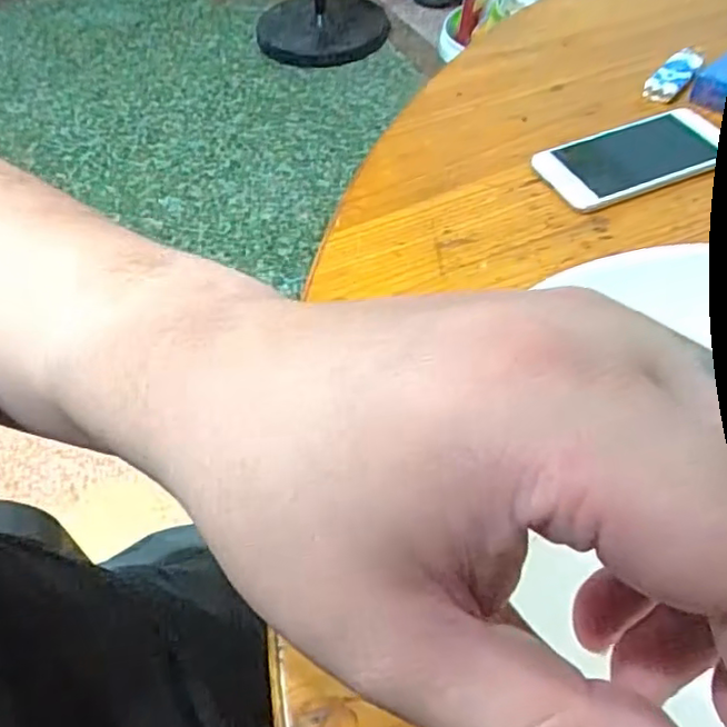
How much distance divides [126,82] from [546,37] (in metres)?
1.797

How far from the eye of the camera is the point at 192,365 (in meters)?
0.153

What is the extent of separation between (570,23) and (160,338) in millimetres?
568

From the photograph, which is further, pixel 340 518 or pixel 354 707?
pixel 354 707

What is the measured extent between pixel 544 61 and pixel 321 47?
1682mm

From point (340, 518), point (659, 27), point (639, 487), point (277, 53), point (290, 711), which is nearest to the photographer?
point (639, 487)

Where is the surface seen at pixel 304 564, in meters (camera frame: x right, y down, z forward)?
(-0.011, 0.036, 0.123)

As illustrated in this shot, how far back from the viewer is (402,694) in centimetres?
12.3

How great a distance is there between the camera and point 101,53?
222.4 cm

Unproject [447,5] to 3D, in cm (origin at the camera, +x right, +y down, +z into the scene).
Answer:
(26.2, -111.8, 214.6)

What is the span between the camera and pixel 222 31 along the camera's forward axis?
222.0cm

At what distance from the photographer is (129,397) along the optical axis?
0.162 meters

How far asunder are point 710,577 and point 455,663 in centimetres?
4.6

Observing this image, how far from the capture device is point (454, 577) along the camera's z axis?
0.114 m

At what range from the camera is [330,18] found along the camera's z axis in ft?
6.871

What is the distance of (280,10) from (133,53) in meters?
0.481

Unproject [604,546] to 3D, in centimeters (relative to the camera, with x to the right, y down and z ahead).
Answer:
(3.5, 2.7, 10.0)

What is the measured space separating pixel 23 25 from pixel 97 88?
625 millimetres

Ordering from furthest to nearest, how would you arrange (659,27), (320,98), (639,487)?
(320,98) → (659,27) → (639,487)

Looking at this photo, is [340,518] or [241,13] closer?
[340,518]

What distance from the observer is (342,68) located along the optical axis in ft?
6.468

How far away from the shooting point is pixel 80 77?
6.807 feet

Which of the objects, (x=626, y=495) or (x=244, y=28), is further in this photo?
(x=244, y=28)
